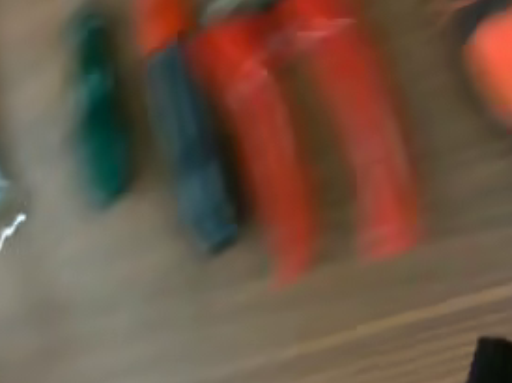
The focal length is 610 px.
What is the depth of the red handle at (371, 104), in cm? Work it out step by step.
True size ≈ 2.1 cm
Endpoints: (332, 117), (393, 97)
Size in the image = √((393 − 332)² + (117 − 97)²) = 64 px
Distance from the camera = focal length × true size ÷ size in the image = 610 × 2.1 ÷ 64 = 20.0 cm
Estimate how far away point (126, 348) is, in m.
0.240
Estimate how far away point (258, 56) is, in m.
0.211
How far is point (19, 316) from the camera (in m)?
0.253
